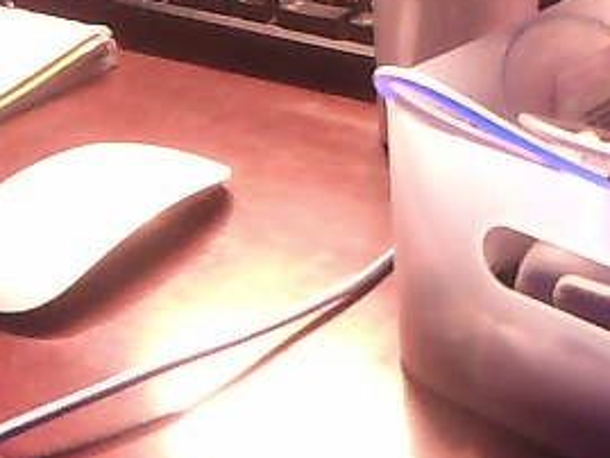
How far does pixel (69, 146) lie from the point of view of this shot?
18.3 in

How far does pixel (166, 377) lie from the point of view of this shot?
12.7 in

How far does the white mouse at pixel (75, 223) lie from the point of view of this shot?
15.5 in

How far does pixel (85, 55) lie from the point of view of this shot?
20.6 in

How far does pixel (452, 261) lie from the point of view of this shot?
10.8 in

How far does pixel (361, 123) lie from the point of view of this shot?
18.4 in

